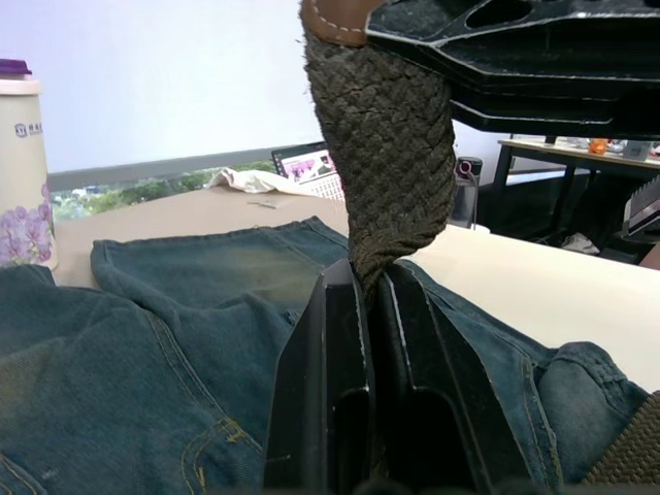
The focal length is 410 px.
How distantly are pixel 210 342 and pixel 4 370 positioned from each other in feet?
0.379

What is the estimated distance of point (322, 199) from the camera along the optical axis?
0.707 m

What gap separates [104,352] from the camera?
0.813 ft

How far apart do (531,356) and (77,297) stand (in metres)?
0.349

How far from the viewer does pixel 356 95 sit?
0.260 feet

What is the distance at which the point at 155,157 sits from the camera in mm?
794

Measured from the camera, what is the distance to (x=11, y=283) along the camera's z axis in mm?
317

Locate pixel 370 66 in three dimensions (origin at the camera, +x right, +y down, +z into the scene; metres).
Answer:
(0.008, -0.035, 0.077)

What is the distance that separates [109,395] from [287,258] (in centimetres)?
24.4

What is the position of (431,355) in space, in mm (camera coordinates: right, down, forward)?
(16, 17, 64)

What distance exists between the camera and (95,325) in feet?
0.881

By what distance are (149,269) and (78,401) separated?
6.66 inches

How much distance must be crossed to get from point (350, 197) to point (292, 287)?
292 mm

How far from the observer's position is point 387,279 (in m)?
0.079

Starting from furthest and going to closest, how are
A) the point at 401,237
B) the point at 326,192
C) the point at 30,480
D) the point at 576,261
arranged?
1. the point at 326,192
2. the point at 576,261
3. the point at 30,480
4. the point at 401,237

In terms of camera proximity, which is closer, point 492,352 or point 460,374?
point 460,374

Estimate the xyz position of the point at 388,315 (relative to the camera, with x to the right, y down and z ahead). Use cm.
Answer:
(1.0, 1.2, 7.1)

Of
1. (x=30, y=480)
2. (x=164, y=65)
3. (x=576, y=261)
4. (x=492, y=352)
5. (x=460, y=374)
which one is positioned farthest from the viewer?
(x=164, y=65)

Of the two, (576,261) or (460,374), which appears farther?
(576,261)

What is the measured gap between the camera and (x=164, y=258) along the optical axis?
1.332ft

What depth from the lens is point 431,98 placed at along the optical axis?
78 millimetres

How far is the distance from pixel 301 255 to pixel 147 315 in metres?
0.200

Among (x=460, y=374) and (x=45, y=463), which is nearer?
(x=460, y=374)
